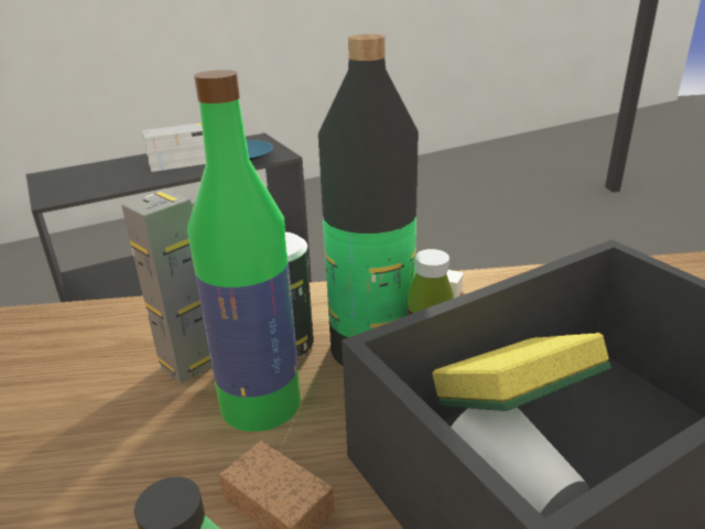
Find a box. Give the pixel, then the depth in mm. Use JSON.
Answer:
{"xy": [277, 490], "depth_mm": 431}

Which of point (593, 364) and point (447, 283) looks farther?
point (447, 283)

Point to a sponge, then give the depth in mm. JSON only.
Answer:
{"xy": [521, 371], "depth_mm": 393}

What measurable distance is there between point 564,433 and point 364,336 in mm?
207

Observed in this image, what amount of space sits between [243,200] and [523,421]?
0.853 ft

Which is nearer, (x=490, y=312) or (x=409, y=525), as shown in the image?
(x=409, y=525)

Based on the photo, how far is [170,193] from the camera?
0.54 meters

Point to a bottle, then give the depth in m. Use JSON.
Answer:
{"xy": [367, 196], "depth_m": 0.497}

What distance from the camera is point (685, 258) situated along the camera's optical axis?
0.78 metres

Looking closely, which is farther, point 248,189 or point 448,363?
point 448,363

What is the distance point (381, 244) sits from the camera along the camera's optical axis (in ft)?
1.71

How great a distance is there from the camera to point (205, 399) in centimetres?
56.2

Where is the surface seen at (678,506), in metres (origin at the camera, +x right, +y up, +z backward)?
(0.201, -0.149, -0.363)

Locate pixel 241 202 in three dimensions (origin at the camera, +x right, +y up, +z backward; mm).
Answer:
(-81, 46, -432)

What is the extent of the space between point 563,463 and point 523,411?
0.13 metres

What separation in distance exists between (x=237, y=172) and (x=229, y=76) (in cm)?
6.7

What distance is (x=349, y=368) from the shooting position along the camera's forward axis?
1.438 ft

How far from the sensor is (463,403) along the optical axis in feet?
1.37

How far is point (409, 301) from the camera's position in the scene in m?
0.55

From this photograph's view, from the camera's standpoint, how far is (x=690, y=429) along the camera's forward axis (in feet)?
1.14
